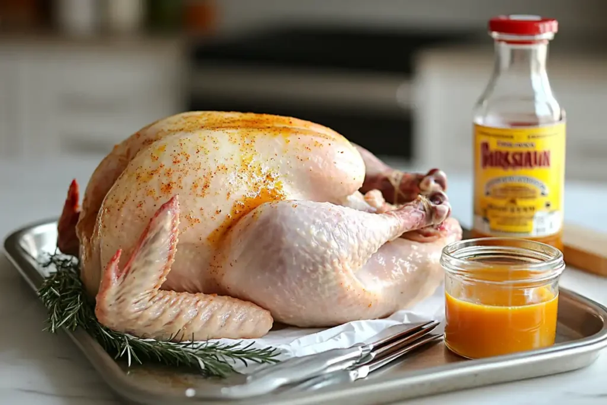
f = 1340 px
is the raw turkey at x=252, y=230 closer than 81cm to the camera no
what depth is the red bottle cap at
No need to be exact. ~128cm
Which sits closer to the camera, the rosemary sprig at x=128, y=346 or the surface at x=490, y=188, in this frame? the rosemary sprig at x=128, y=346
